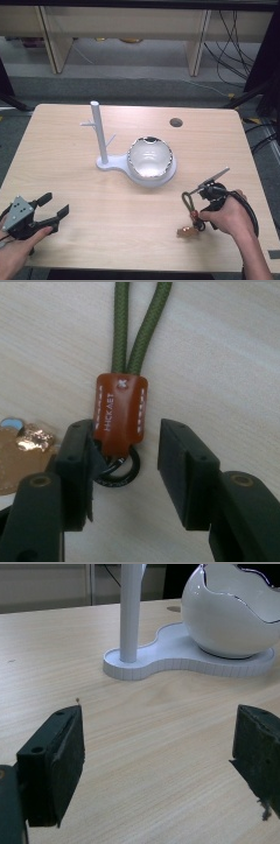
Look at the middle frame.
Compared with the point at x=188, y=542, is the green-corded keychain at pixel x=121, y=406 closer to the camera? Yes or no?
Yes

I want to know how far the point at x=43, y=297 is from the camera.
That's 13.1 centimeters.

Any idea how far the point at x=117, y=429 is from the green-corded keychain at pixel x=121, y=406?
Somewhere around 1.2 centimeters.

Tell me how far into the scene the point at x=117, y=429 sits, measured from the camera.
It's 12.4 centimeters away.

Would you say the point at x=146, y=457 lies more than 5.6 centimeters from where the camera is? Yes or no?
Yes

